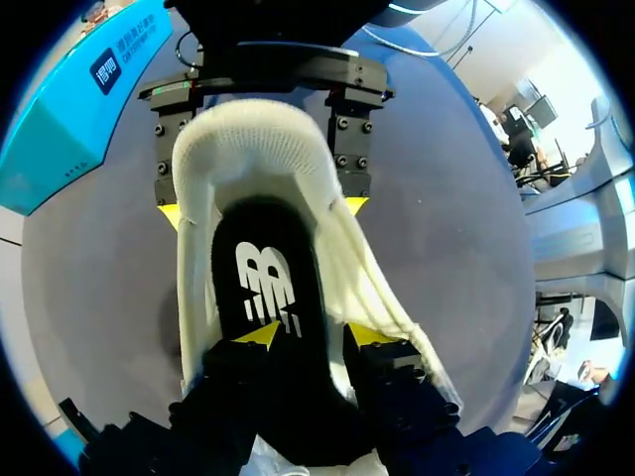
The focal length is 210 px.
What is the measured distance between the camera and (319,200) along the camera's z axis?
0.235 ft

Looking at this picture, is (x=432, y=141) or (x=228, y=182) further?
(x=432, y=141)

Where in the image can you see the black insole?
(263, 288)

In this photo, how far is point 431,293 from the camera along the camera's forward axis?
0.174 meters

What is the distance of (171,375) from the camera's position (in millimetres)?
119

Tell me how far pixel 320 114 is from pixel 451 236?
0.611ft

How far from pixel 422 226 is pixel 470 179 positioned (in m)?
0.129

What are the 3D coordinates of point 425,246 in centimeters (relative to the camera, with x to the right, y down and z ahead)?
(10.4, 0.3, 18.0)

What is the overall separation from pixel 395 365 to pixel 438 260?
152mm

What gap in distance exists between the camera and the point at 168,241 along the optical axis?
0.138m

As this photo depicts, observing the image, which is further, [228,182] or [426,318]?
[426,318]

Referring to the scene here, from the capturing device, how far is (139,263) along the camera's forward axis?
0.426 feet

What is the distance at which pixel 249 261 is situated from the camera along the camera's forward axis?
106 millimetres

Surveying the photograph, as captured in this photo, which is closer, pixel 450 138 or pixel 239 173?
pixel 239 173

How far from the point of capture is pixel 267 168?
0.065 meters

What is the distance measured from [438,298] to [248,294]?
6.77 inches

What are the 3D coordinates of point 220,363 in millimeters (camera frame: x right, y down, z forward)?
(-35, 45, 63)

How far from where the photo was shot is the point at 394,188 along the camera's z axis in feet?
0.602
